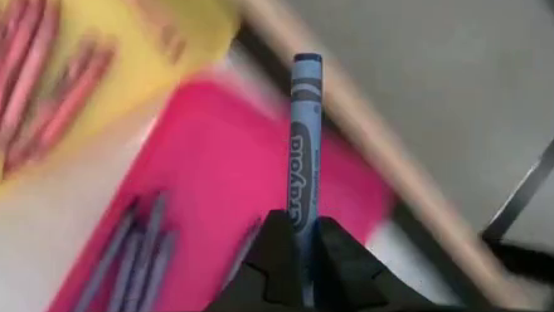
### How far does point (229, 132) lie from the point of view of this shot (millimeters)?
About 263 millimeters

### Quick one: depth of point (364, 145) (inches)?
About 10.9 inches

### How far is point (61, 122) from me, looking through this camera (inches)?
About 8.8 inches

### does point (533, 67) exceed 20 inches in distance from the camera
Yes

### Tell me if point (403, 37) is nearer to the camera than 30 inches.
No

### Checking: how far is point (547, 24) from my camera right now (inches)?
About 51.0 inches

